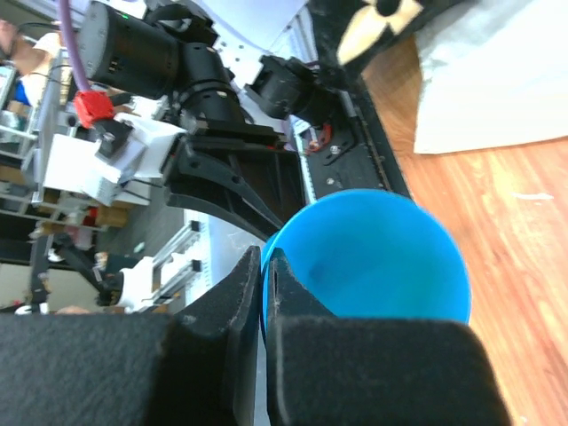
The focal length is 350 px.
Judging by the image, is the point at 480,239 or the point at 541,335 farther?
the point at 480,239

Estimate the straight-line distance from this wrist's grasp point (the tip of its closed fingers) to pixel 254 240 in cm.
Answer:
53.0

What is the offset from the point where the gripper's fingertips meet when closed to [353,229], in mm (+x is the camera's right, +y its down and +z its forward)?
(41, -11, 16)

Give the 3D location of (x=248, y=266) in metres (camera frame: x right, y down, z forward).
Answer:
(-0.011, 0.019, 0.118)

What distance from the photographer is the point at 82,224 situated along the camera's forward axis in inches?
200.45

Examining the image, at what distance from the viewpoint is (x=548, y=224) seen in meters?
0.32

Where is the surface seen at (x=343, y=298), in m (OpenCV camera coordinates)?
(0.032, 0.045, 0.176)

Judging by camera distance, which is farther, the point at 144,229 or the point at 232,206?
the point at 144,229

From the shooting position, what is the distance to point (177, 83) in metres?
0.29

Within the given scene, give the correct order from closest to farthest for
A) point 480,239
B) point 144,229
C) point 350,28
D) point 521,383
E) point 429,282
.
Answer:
point 429,282 < point 521,383 < point 480,239 < point 350,28 < point 144,229

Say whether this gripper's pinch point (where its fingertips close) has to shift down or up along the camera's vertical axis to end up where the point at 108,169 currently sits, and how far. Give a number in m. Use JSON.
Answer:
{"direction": "up", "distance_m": 0.046}

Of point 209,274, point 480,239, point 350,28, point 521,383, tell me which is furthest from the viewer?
point 209,274

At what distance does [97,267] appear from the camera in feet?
3.30

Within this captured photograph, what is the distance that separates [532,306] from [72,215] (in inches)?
223.59

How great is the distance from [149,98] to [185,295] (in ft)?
2.22

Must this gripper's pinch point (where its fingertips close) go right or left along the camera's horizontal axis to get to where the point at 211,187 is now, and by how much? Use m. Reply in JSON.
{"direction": "left", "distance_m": 0.051}

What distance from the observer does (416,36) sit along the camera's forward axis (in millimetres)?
439

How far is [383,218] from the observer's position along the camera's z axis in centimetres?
15.7

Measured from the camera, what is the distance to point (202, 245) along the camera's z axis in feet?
2.76

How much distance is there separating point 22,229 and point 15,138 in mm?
1303

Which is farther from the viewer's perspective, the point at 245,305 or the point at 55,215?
the point at 55,215

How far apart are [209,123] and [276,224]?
9.0 cm

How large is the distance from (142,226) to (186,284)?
3.46 metres

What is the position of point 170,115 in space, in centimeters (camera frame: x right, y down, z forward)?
(-9.8, -8.4, 30.4)

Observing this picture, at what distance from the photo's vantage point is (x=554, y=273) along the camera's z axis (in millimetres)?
304

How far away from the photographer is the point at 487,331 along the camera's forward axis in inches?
13.15

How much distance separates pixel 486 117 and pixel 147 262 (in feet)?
3.17
